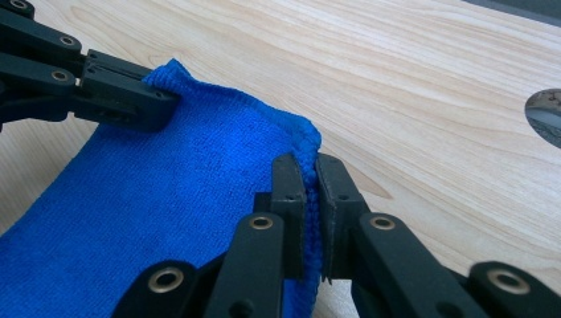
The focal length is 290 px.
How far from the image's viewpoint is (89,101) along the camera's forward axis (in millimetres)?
118

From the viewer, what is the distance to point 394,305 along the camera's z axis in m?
0.050

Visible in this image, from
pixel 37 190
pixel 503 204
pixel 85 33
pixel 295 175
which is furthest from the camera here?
pixel 85 33

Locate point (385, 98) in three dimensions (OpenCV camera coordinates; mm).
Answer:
(67, -38, 183)

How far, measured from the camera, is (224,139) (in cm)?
13.3

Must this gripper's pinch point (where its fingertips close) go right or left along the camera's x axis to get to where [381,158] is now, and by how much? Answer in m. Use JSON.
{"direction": "right", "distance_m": 0.048}

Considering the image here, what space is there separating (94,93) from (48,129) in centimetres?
10.6

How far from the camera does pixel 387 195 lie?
0.150m

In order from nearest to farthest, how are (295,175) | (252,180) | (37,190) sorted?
(295,175) → (252,180) → (37,190)

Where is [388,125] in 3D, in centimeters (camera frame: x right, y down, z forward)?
(6.5, -2.0, 17.3)

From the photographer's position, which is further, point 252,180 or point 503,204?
point 503,204

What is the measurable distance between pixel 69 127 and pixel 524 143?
0.279 meters

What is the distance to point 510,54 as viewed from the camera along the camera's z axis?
0.195 m

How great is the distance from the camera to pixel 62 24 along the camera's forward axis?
257 millimetres

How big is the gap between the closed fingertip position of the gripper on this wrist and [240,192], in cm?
2.9

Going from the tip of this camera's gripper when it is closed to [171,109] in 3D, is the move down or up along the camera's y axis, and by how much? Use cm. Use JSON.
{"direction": "up", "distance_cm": 2.8}

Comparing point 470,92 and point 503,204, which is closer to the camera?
point 503,204

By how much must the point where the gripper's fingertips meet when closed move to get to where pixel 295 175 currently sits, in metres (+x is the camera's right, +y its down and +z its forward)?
(-0.004, -0.001, -0.025)

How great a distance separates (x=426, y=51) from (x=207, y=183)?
0.585 feet

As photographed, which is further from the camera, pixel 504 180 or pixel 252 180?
pixel 504 180

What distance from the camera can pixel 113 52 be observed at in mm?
230

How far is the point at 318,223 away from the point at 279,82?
0.133 m

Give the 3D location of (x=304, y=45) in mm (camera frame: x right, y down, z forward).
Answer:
(19, -85, 216)

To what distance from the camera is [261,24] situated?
0.234 m

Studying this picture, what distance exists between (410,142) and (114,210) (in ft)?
0.515

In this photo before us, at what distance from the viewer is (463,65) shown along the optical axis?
193 mm
